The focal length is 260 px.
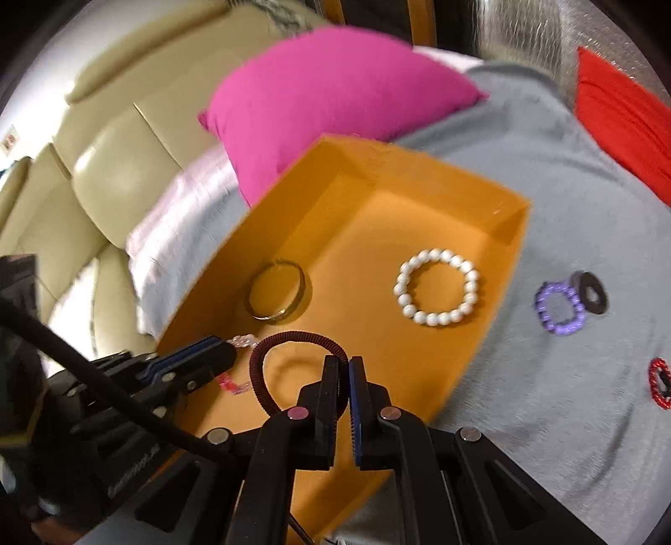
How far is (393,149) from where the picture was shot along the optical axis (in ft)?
0.621

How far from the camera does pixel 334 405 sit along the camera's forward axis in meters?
0.089

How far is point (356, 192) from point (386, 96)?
141 millimetres

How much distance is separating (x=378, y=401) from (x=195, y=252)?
0.301 metres

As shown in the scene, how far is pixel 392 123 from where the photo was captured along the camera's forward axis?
0.255 m

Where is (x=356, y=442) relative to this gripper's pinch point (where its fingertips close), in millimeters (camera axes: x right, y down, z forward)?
(4, 11, -56)

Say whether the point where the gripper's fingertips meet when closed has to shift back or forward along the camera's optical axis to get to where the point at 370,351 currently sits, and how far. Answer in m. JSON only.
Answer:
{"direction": "forward", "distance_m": 0.058}

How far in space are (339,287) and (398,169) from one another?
0.390 ft

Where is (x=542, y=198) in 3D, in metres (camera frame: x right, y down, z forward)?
(0.247, -0.117, 0.226)

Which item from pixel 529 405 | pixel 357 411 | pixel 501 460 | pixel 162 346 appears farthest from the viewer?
pixel 162 346

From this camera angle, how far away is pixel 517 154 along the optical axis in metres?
0.269

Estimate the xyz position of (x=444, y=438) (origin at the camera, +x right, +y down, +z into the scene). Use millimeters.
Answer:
(36, 49, 72)

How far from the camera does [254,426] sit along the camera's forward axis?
0.604 ft

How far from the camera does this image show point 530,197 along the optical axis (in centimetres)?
23.0

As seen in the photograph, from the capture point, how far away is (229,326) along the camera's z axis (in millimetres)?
228

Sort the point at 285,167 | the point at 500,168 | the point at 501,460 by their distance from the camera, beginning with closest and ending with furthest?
the point at 501,460 → the point at 285,167 → the point at 500,168

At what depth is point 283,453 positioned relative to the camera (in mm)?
63

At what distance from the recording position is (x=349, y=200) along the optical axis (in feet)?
0.837

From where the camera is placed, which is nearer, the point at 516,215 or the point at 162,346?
the point at 516,215

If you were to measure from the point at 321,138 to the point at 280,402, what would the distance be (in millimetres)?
242

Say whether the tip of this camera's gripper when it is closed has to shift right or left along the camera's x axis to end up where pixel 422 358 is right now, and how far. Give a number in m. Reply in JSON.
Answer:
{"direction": "right", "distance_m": 0.059}

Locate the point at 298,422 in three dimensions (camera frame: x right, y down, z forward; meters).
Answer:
(-0.014, 0.042, 0.077)

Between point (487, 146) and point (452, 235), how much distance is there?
0.210m

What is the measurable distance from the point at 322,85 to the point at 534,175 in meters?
0.300

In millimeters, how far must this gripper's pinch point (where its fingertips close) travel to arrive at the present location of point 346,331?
69

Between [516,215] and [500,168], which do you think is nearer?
[516,215]

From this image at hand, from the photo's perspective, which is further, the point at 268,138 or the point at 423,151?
the point at 423,151
